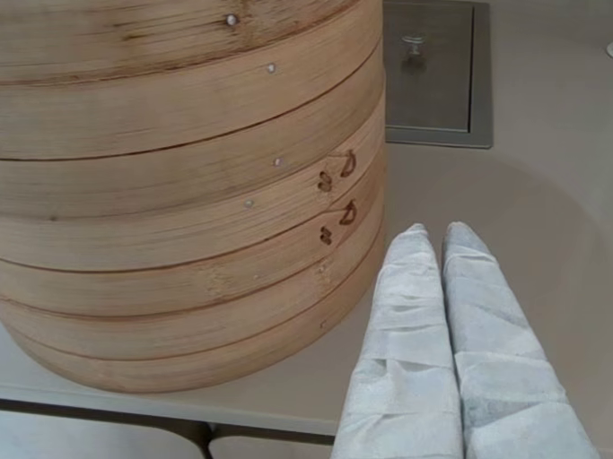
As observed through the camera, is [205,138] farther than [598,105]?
No

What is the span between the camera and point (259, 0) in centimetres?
18.1

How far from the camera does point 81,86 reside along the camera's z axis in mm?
181

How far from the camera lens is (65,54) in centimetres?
17.6

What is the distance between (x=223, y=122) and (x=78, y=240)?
0.227ft

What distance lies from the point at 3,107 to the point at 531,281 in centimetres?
24.1

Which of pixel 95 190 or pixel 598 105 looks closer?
pixel 95 190

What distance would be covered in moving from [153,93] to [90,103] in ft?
0.061

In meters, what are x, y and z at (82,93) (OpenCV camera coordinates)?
(-0.065, -0.040, 0.182)

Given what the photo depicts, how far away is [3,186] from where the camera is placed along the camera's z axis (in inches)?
8.18

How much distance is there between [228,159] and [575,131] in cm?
28.8

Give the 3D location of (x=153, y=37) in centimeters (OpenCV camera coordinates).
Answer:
(-4.2, -5.4, 17.4)

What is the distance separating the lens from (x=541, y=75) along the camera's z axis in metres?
0.446

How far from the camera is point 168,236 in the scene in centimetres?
21.4

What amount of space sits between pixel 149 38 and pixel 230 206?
6.3 centimetres

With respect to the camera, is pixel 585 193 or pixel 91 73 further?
pixel 585 193

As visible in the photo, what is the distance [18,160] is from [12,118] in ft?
0.050

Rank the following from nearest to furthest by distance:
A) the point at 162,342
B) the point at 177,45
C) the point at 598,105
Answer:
the point at 177,45, the point at 162,342, the point at 598,105

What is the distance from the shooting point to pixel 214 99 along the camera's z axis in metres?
0.189

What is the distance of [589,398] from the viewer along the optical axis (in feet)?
0.793

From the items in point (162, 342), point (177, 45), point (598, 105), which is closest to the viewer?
point (177, 45)

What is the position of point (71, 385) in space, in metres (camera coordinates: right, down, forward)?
(-0.111, 0.075, 0.291)

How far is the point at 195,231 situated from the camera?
216 millimetres
